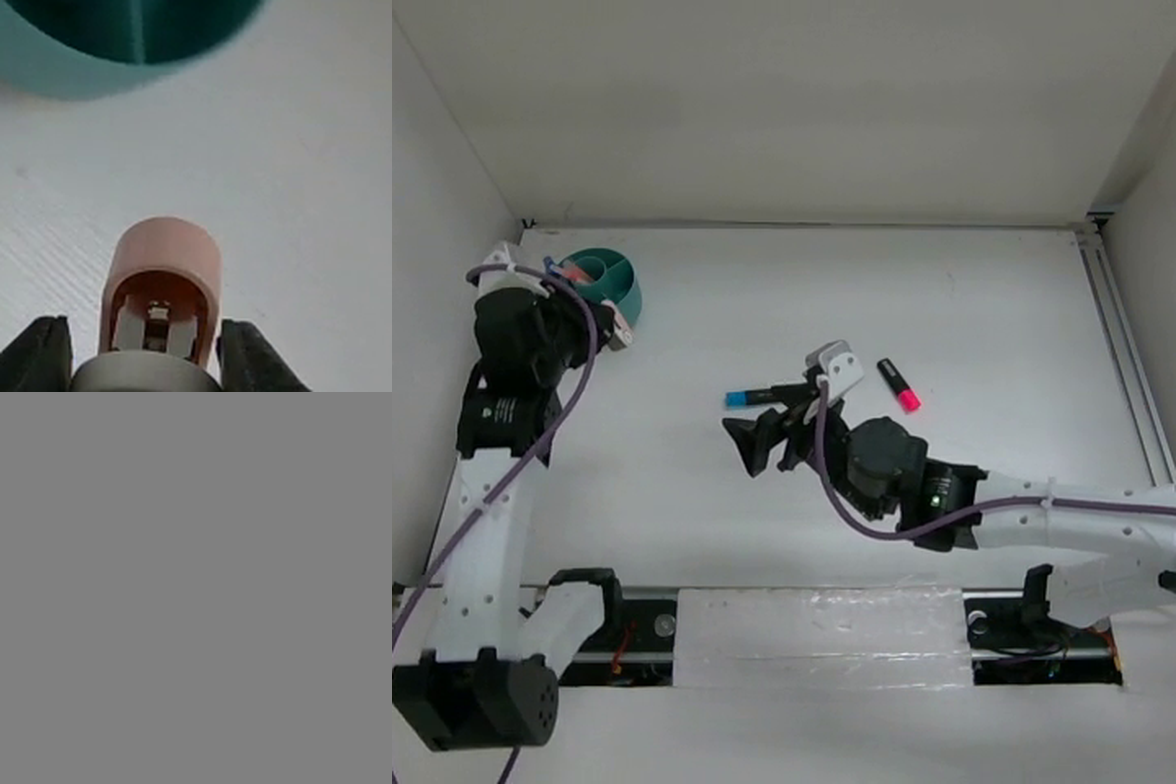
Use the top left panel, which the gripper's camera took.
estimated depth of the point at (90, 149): 0.391 meters.
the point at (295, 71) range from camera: 0.457 meters.
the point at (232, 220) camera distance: 0.427 meters.
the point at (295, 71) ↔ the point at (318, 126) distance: 0.034 meters.
